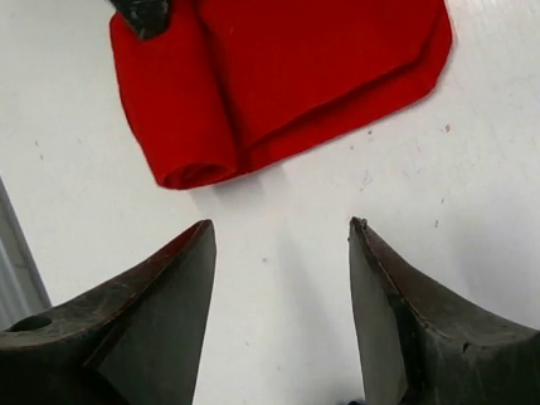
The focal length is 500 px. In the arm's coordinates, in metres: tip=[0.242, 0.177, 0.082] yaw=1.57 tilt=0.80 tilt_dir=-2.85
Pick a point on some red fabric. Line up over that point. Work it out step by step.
Red fabric: pixel (314, 30)
Spot straight below the gripper: (334, 194)
Gap right in the image ≈ -0.006 m
Gap up in the image ≈ 0.069 m
Image right, in the arm's axes = (cos(yaw), sin(yaw)) = (cos(1.57), sin(1.57)) = (0.001, 1.000)
Image up, in the arm's axes = (-sin(yaw), cos(yaw)) = (-1.000, 0.001)
Move = gap right · image right + gap up · image up = -0.006 · (0.001, 1.000) + 0.069 · (-1.000, 0.001) = (-0.069, -0.006) m
New position = tip + move = (0.242, 0.177) + (-0.069, -0.006) = (0.173, 0.171) m
Length of the move = √((-0.069)² + (-0.006)²) = 0.069 m
Lined up before the move (within 0.02 m)? 0.069 ≥ 0.02, so no
